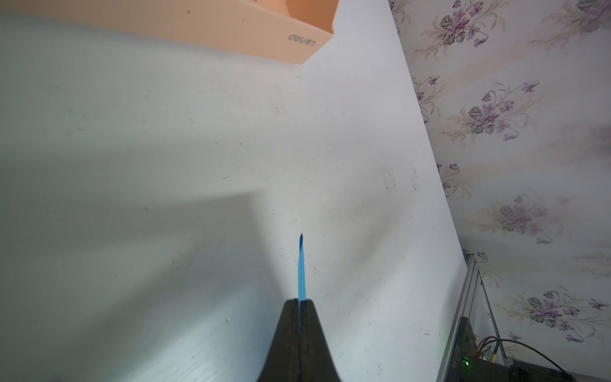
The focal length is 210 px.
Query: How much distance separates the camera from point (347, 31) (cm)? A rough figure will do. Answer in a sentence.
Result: From where the picture was taken, point (347, 31) is about 32 centimetres away.
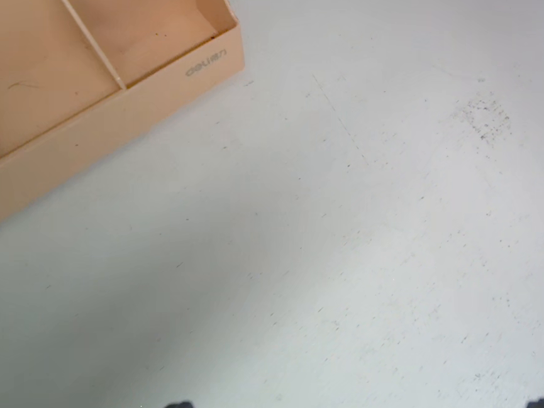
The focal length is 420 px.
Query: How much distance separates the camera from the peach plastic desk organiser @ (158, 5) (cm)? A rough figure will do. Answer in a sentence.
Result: From where the picture was taken, the peach plastic desk organiser @ (158, 5) is about 32 centimetres away.
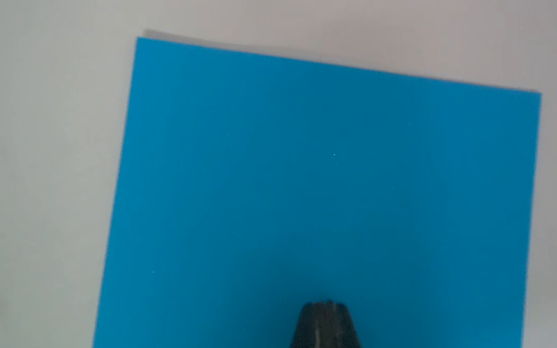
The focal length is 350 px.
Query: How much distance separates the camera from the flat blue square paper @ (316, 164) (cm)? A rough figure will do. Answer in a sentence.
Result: From where the picture was taken, the flat blue square paper @ (316, 164) is about 10 centimetres away.
